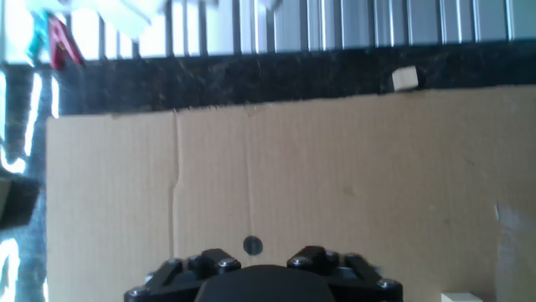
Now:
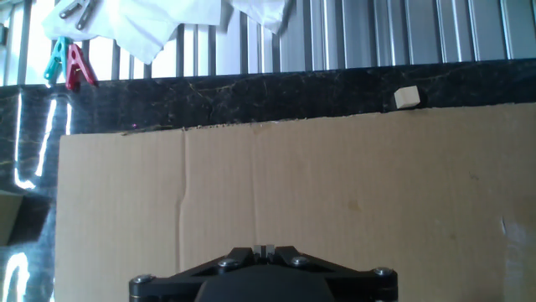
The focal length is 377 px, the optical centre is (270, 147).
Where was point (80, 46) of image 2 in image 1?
[64, 22]
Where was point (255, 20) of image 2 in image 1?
out of view
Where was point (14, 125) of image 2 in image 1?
[1, 107]
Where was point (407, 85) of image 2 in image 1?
[405, 65]
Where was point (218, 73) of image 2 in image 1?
[210, 52]
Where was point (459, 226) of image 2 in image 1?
[453, 209]
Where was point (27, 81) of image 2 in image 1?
[10, 60]
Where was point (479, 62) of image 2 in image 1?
[479, 43]
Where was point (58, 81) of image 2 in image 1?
[42, 60]
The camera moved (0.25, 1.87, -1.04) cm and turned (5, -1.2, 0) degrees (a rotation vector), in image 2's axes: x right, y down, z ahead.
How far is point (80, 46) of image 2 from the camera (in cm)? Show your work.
Match in image 1: (64, 22)
Lens distortion: small
Corrected for the turn = (64, 22) rotated by (-5, 1.2, 0) degrees = (79, 59)
Shift in y = 59 − 46 = 13 px
Pixels from centre = 59 − 147 = -88 px
Depth = (focal length × move down − pixels from centre × move ahead) ÷ shift = (377 × 1.87 − (-88) × (-1.04)) ÷ 13 = (704.99 − 91.52) ÷ 13 = 613.47 ÷ 13 = 47.2 cm
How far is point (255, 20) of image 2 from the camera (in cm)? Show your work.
Match in image 1: out of view, so can't triangulate
Depth by eye ≈ 47.5 cm
